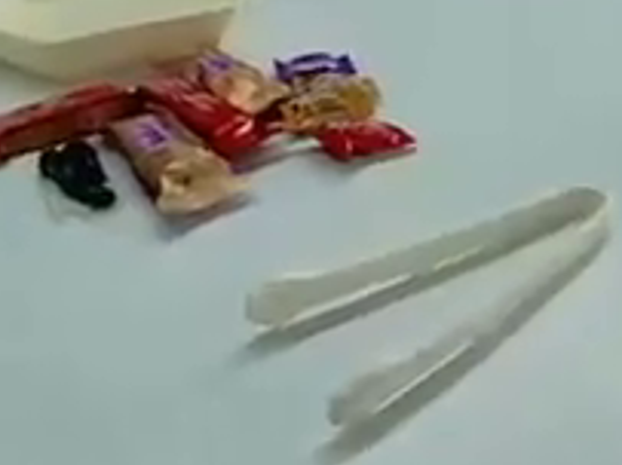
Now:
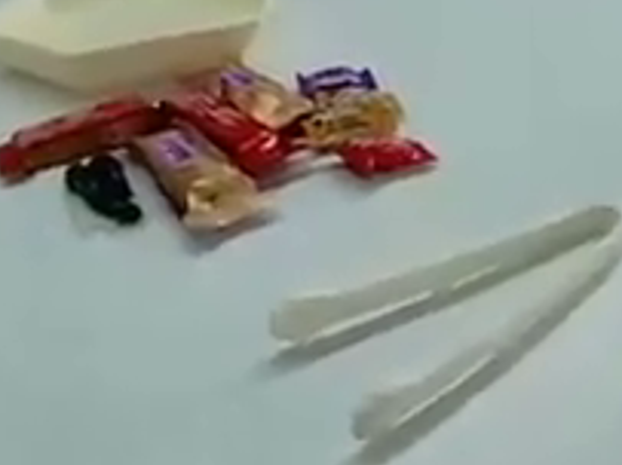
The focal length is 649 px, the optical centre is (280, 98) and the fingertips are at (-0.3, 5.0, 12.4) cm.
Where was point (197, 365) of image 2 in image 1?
[172, 350]
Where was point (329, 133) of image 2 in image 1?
[306, 117]
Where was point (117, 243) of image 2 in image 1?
[92, 228]
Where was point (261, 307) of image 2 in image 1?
[238, 291]
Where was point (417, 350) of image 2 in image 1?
[399, 333]
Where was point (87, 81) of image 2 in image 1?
[63, 68]
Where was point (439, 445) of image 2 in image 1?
[421, 430]
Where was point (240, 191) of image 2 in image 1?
[215, 174]
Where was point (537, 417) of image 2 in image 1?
[521, 402]
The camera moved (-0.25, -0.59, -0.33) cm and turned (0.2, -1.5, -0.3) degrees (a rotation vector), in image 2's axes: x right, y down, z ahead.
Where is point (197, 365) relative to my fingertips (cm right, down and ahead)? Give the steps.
In image 1: (172, 350)
Lens distortion: too large to triangulate
Depth by eye ≈ 18.7 cm
Right of the camera ≈ -2.6 cm
Down from the camera ≈ 8.2 cm
Offset = (right, down, depth) - fingertips = (-2.6, 8.2, 18.7) - (-0.3, 5.0, 12.4) = (-2.3, 3.2, 6.3) cm
Between the fingers? no
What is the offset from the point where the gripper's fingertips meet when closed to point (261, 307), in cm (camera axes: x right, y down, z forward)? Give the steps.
In image 1: (238, 291)
Lens distortion: too large to triangulate
Depth by eye ≈ 21.0 cm
Right of the camera ≈ -0.6 cm
Down from the camera ≈ 7.0 cm
Offset = (right, down, depth) - fingertips = (-0.6, 7.0, 21.0) - (-0.3, 5.0, 12.4) = (-0.3, 2.0, 8.6) cm
Between the fingers? no
